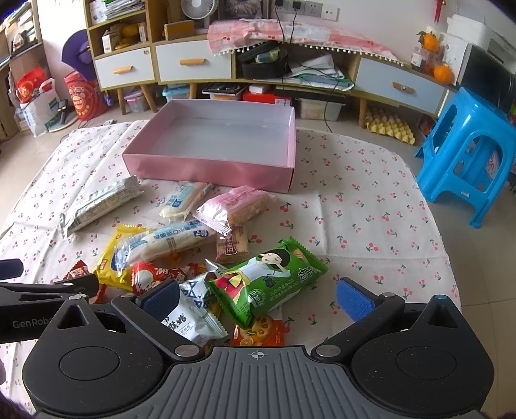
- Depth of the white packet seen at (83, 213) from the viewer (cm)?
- 26.4 centimeters
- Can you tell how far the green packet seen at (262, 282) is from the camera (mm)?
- 193 millimeters
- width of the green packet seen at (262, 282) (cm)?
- 4.8 centimeters
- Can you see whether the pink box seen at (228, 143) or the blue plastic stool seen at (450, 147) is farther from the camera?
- the blue plastic stool
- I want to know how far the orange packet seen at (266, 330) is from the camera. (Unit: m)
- 0.206 meters
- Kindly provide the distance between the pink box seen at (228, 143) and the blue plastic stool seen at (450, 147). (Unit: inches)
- 30.7 inches
